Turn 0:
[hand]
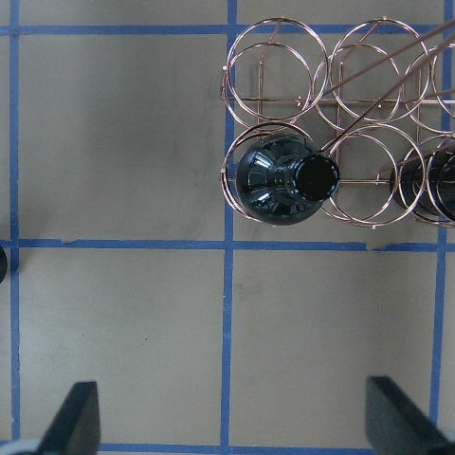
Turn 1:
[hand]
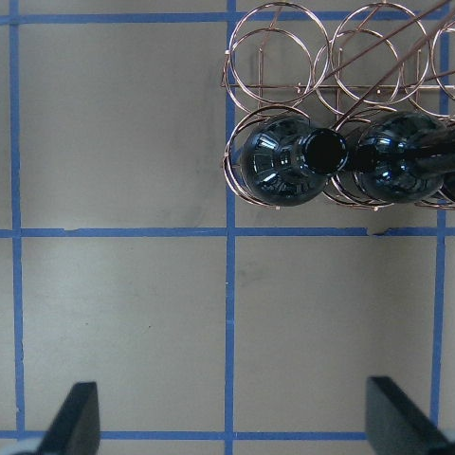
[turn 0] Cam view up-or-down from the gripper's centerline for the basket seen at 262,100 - up
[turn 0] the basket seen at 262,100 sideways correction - right: 5.9 centimeters
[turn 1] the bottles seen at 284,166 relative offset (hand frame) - right: 4.8 centimeters, up: 8.7 centimeters, forward: 14.6 centimeters
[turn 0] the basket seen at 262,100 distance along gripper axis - 34.0 centimeters
